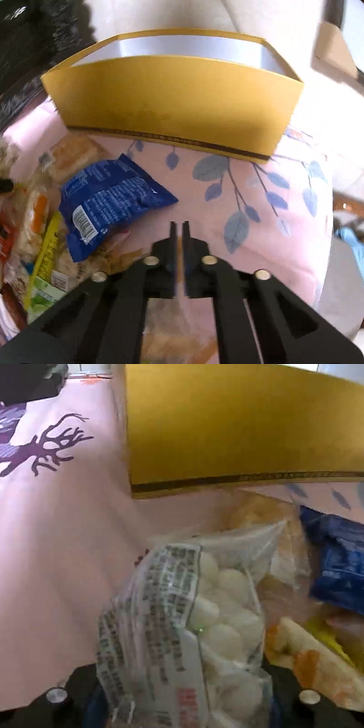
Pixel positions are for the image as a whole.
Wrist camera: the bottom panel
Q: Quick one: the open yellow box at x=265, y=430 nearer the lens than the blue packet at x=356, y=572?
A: no
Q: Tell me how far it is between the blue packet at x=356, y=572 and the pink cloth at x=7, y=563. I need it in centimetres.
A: Just about 24.8 centimetres.
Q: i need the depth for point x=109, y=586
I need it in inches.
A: I'd estimate 7.3 inches.
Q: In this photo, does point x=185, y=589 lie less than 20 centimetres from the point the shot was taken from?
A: yes
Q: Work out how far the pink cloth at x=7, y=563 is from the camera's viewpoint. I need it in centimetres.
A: Close to 18.6 centimetres.
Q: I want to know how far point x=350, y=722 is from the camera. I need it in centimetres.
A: 6.1 centimetres from the camera.
